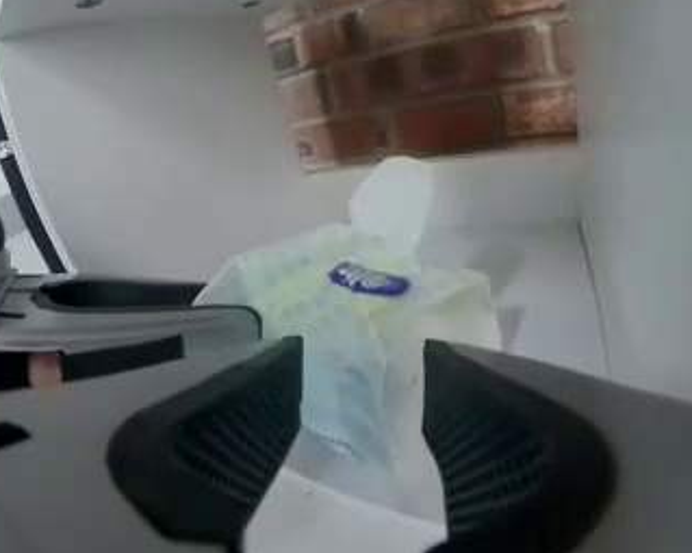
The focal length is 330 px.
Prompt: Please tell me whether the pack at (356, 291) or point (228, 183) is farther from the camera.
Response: point (228, 183)

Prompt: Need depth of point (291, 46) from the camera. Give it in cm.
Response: ~32.9 cm

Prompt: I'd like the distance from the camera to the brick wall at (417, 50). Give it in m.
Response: ~0.272 m

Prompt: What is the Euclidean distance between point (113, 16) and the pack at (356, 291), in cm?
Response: ~21.4 cm

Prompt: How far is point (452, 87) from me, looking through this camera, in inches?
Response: ~11.0 in

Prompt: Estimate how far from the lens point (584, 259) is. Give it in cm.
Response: ~20.3 cm

